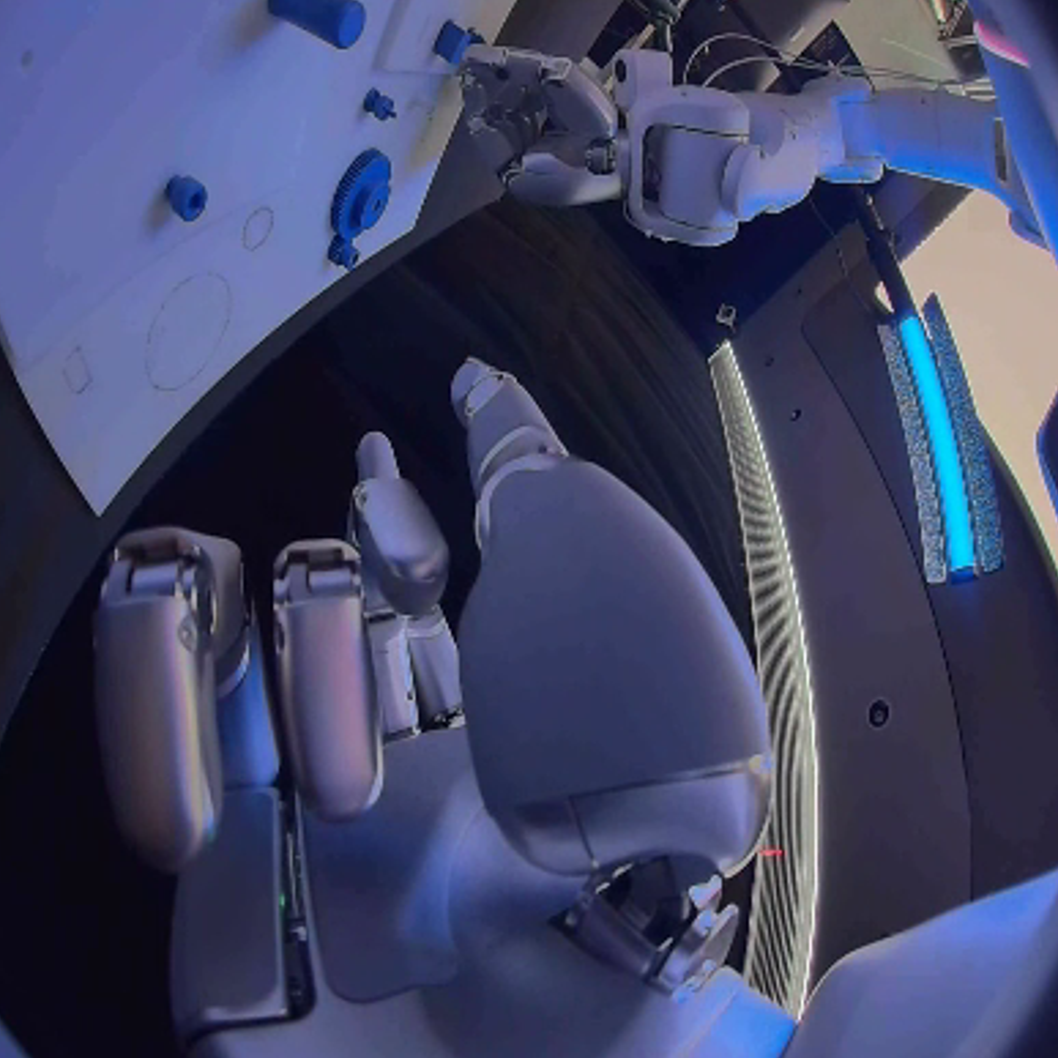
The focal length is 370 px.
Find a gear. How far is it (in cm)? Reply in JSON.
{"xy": [359, 195], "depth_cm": 22.2}
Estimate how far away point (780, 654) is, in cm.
125.4
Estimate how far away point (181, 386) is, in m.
0.181
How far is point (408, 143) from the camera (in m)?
0.245
